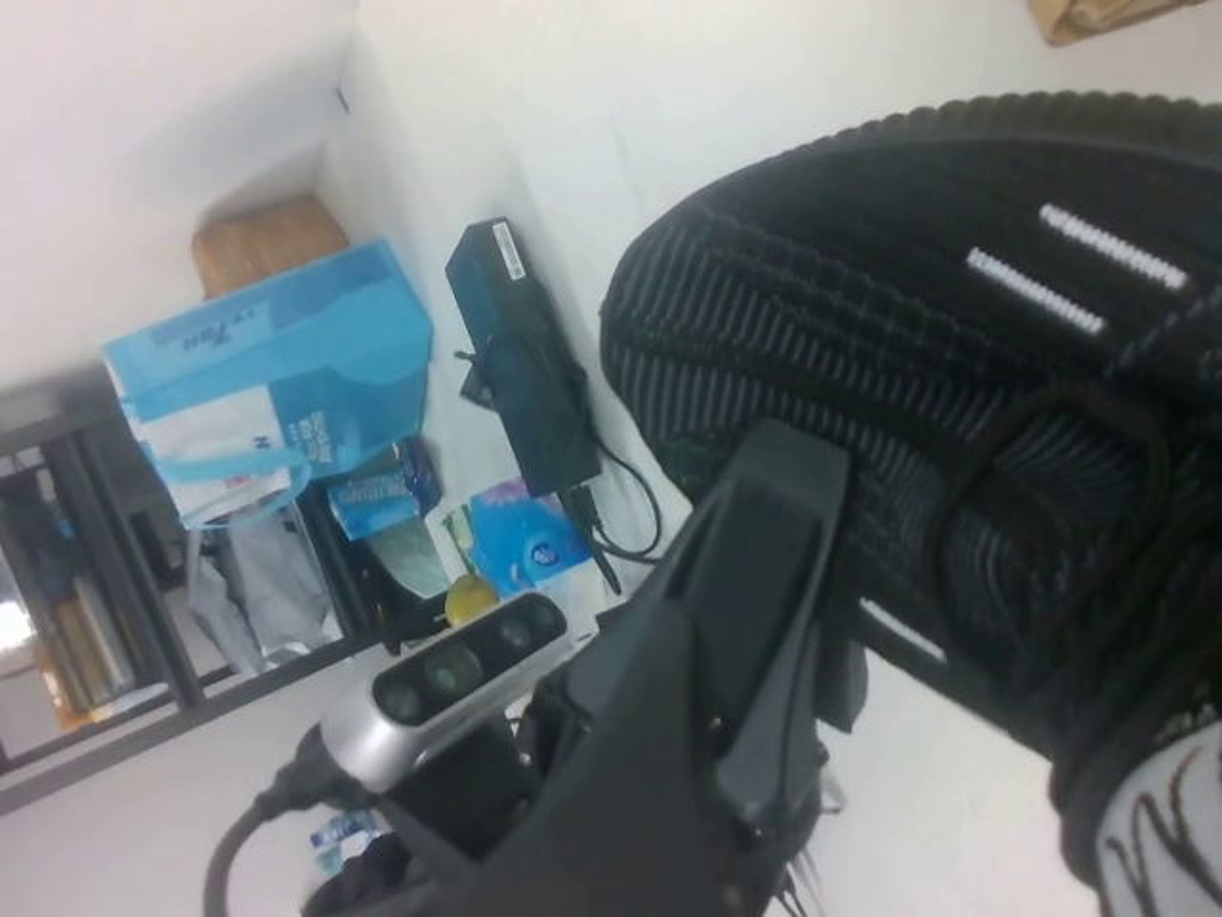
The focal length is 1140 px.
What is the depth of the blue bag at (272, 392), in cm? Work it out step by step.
Real span ≈ 30.3 cm
Edges: (143, 446), (430, 327)
Span in pixels = √((430 − 143)² + (446 − 327)²) = 311 px
Depth = focal length × real span ÷ span in pixels = 1140 × 30.3 ÷ 311 = 111.1 cm
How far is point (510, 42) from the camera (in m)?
0.76
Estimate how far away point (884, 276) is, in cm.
20.1
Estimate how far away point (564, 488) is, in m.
0.81
